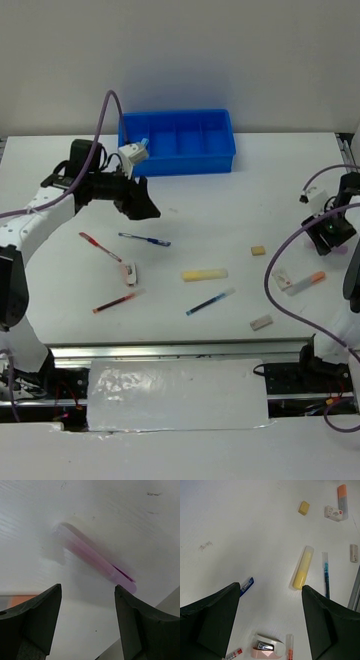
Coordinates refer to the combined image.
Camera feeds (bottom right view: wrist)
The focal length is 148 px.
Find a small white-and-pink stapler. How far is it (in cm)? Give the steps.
Pixel: (267, 646)
Edges: (256, 645), (284, 653)
Size in the image = √((284 − 256)² + (653 − 645)²) = 29 px
True size ≈ 5.9 cm
Depth = focal length × true size / size in the image = 148 × 5.9 / 29 = 30.1 cm
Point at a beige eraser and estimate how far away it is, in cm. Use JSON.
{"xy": [304, 507], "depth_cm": 39.2}
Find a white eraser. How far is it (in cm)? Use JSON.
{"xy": [353, 552], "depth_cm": 43.6}
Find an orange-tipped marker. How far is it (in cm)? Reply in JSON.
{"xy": [342, 500], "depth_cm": 45.1}
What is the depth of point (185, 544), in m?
0.283
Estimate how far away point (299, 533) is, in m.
0.387
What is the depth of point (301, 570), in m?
0.354
